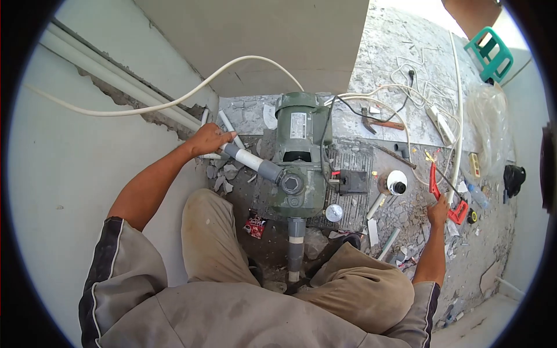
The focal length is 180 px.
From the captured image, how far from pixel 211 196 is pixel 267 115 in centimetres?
42.0

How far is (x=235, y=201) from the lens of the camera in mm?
749

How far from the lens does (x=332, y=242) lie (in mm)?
664

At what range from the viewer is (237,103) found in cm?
79.3

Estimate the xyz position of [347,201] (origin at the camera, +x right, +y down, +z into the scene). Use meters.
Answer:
(0.228, 0.117, 0.584)

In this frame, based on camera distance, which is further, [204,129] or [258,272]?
[258,272]

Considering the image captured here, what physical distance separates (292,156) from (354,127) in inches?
13.85

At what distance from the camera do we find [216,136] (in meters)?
0.414

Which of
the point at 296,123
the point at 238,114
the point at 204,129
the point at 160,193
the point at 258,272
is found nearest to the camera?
the point at 160,193

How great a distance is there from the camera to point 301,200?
440 millimetres

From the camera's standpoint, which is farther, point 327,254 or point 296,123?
point 327,254

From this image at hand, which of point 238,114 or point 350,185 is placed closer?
point 350,185

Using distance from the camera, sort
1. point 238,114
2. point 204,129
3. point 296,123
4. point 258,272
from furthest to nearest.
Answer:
1. point 238,114
2. point 258,272
3. point 296,123
4. point 204,129

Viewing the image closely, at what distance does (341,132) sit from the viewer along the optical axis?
70.7cm

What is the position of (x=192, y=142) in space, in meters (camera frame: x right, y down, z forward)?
(-0.206, -0.058, 0.374)

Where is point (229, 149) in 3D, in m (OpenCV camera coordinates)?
(-0.131, -0.047, 0.440)

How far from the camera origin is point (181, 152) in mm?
353

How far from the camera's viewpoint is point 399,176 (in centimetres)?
57.7

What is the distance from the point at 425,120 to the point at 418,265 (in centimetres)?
68.0

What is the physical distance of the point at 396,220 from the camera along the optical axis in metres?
0.618

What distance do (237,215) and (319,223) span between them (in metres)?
0.348

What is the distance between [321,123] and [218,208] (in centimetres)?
40.6

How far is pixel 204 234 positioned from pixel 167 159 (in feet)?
0.858
